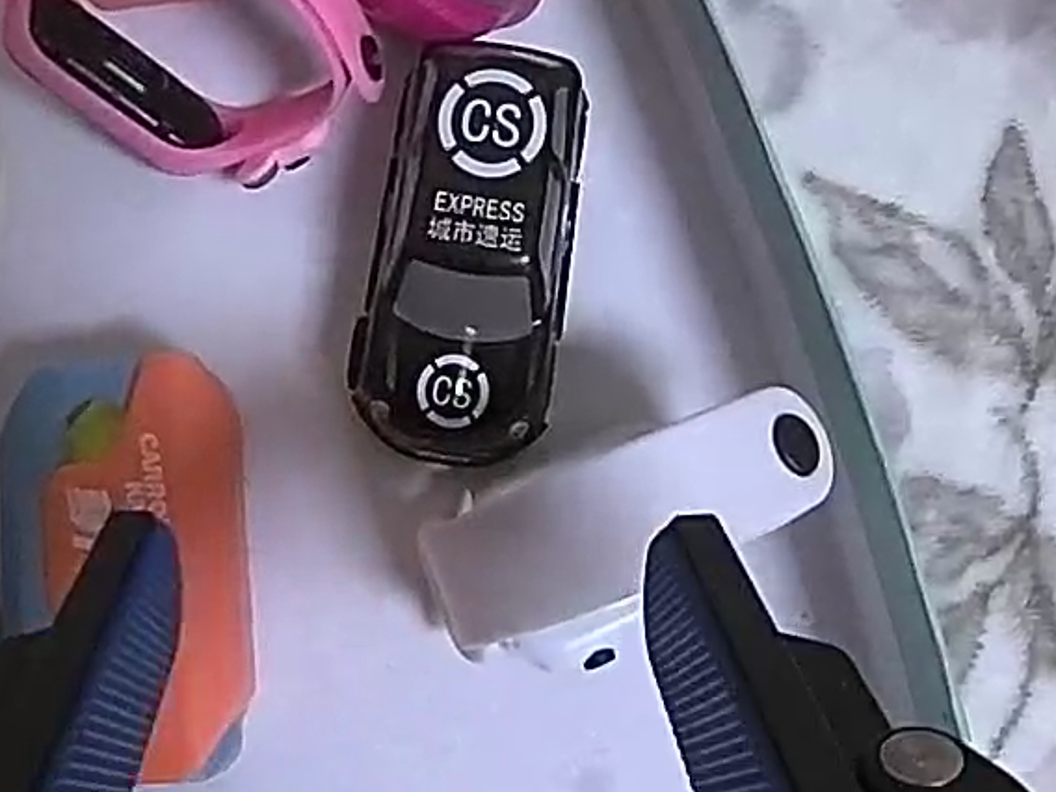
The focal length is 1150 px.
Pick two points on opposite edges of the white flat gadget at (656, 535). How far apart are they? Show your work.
Real size ≈ 6.3 cm
Edges: (435, 610), (835, 475)
Size in the image = √((835 − 435)² + (610 − 475)²) = 422 px
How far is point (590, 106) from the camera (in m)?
0.217
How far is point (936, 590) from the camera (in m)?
0.185
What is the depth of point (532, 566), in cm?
15.5
